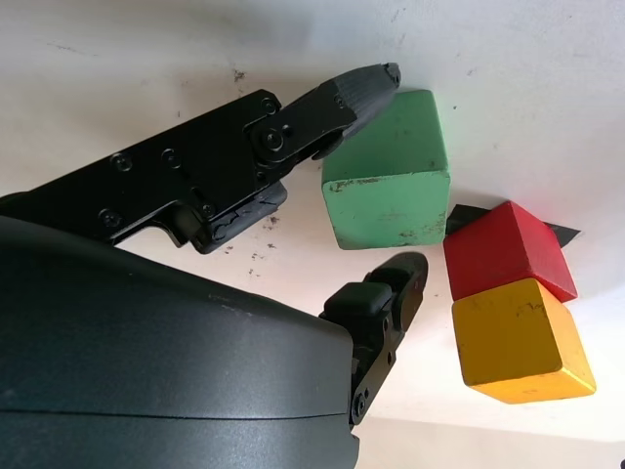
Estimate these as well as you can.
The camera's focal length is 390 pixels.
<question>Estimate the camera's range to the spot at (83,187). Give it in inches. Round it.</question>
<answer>Looks like 3 in.</answer>
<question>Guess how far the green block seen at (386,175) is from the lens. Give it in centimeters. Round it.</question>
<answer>I'd say 14 cm.</answer>
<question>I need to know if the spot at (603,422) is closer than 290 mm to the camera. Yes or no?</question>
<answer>No</answer>
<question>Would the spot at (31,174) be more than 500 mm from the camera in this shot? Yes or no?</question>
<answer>No</answer>
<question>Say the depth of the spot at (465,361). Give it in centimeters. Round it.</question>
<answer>It's about 20 cm away.</answer>
